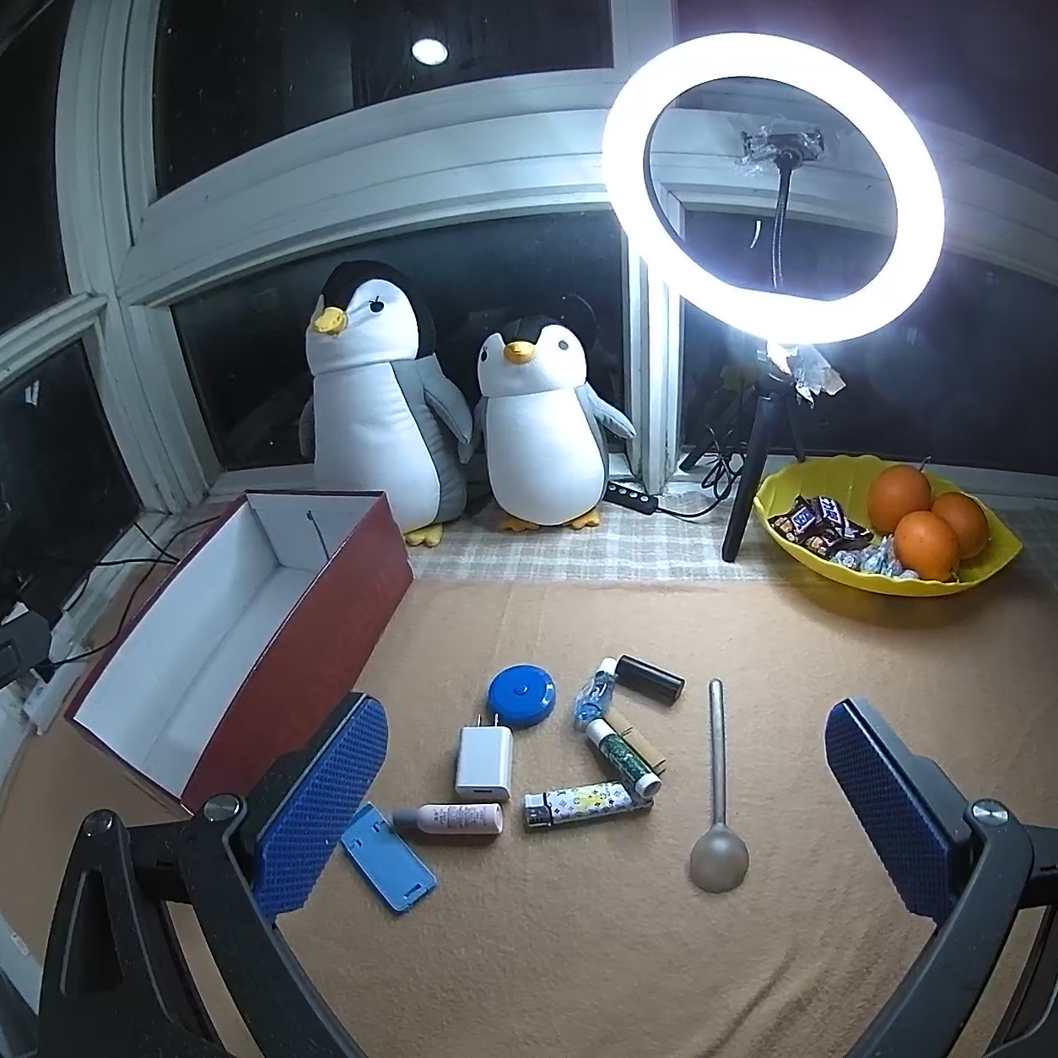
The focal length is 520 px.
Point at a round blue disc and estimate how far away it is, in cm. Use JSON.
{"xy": [522, 698], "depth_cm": 36.8}
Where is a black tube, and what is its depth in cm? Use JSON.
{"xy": [650, 679], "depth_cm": 37.9}
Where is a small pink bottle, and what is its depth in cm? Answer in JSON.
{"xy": [452, 820], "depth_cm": 28.7}
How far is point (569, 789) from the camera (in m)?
0.323
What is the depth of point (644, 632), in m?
0.433
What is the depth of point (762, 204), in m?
0.398
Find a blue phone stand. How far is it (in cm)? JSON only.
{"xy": [387, 862], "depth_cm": 27.2}
